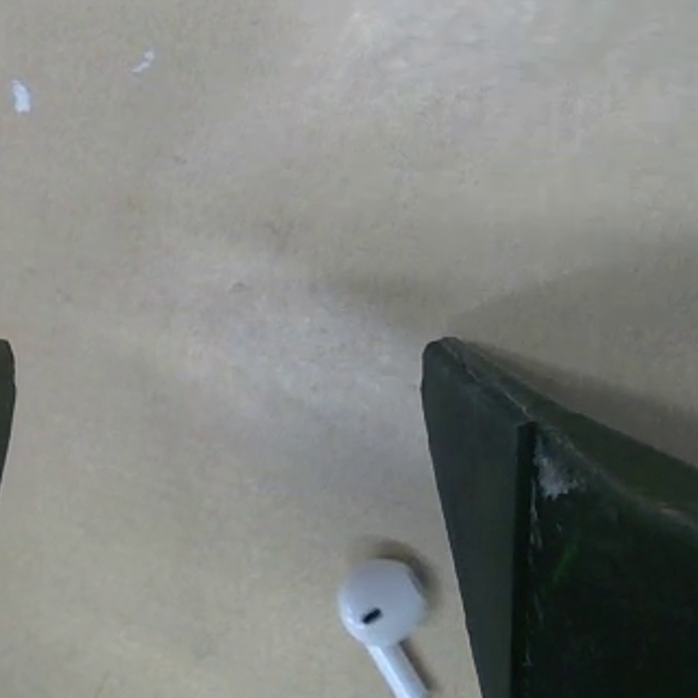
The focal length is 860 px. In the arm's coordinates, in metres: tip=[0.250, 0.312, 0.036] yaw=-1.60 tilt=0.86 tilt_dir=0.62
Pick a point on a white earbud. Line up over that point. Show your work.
White earbud: pixel (379, 616)
Spot straight below the gripper: (289, 324)
Gap right in the picture ≈ 0.021 m
Gap up in the picture ≈ -0.058 m
Picture right, in the arm's axes = (cos(yaw), sin(yaw)) = (cos(-1.60), sin(-1.60)) = (-0.029, -1.000)
Picture up, in the arm's axes = (-sin(yaw), cos(yaw)) = (1.000, -0.029)
Move = gap right × picture right + gap up × picture up = 0.021 × (-0.029, -1.000) + (-0.058) × (1.000, -0.029) = (-0.059, -0.019) m
Goal = tip + move = (0.250, 0.312) + (-0.059, -0.019) = (0.191, 0.293) m
Distance to move = √((-0.059)² + (-0.019)²) = 0.062 m
Lined up before the move (within 0.02 m)? 0.062 ≥ 0.02, so no
